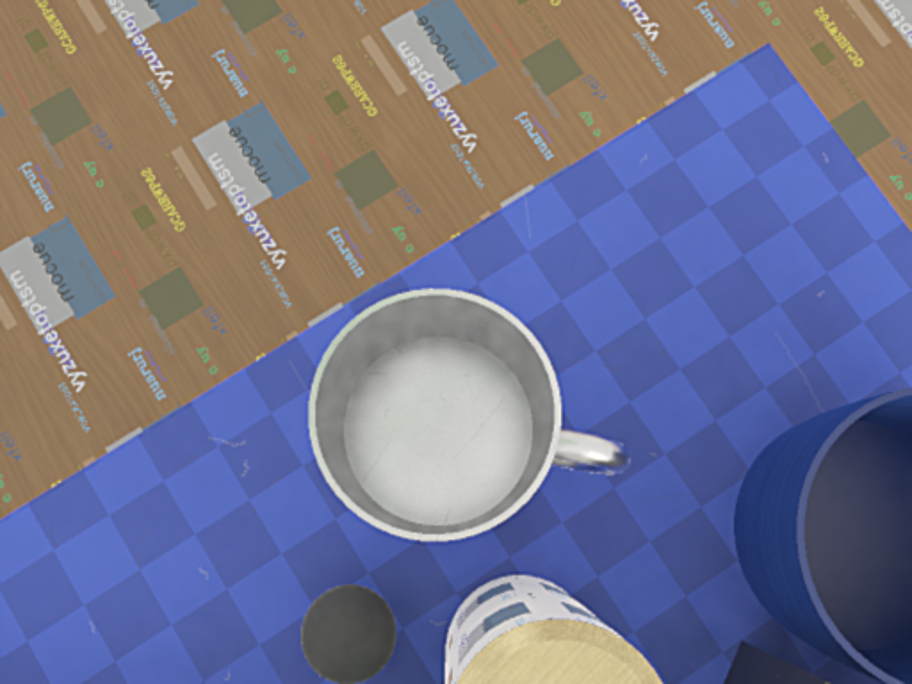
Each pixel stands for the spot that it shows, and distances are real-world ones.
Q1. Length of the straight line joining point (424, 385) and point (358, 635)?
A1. ~9.4 cm

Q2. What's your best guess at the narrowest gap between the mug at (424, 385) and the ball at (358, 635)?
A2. ~2.4 cm

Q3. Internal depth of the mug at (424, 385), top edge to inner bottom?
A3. ~6.8 cm

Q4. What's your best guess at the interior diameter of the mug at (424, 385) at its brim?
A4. ~7.3 cm

